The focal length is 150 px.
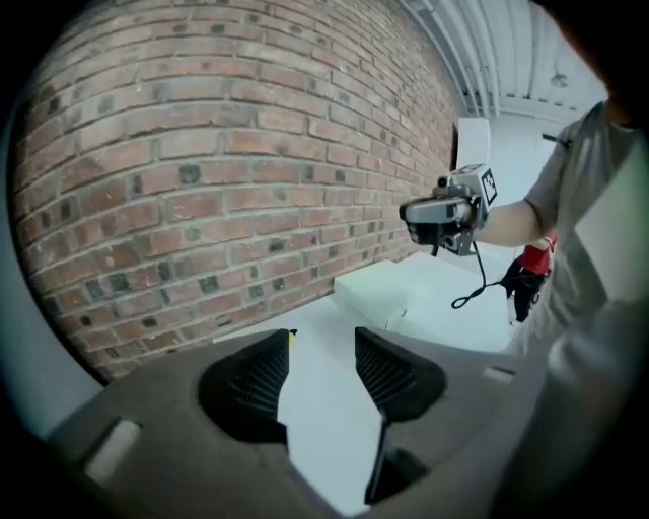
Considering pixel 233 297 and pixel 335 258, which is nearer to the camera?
pixel 233 297

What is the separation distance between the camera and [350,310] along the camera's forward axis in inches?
19.04

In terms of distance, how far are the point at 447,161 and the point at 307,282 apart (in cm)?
148.3

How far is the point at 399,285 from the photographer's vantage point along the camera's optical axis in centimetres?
52.2

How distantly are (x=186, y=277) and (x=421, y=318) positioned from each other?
671mm

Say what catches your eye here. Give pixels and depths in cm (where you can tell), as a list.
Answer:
- low white block [390, 292]: 48.3 cm
- knife [292, 332]

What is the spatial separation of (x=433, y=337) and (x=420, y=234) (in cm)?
35.6

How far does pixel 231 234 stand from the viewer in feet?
0.98

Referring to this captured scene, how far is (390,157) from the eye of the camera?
51.2 cm

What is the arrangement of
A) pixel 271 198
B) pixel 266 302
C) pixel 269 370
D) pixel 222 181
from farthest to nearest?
pixel 266 302
pixel 271 198
pixel 222 181
pixel 269 370

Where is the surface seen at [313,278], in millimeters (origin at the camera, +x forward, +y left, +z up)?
(497, 37, -66)

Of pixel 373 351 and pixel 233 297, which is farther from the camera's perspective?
pixel 233 297

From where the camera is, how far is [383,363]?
0.07m

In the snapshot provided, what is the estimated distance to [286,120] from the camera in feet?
0.88

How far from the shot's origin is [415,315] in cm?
45.9

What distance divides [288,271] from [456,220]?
40.1cm

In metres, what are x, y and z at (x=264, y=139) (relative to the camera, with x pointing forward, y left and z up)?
(0.262, 0.128, 0.251)

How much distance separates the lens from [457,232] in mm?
211
